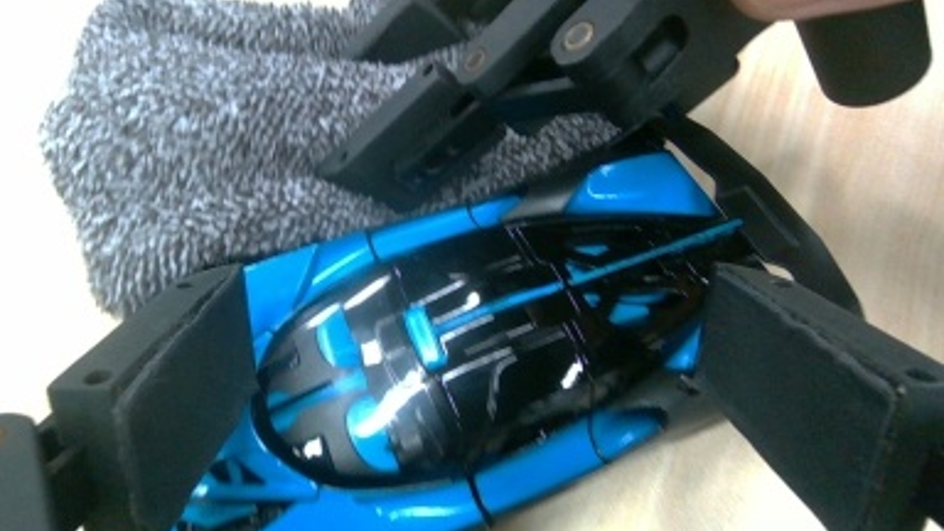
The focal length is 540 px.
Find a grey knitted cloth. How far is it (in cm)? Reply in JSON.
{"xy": [215, 99], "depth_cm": 11.5}
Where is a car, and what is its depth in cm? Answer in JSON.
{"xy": [475, 333], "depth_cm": 9.4}
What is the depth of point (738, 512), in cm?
11.6
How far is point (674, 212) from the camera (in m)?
0.121
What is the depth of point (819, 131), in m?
0.182
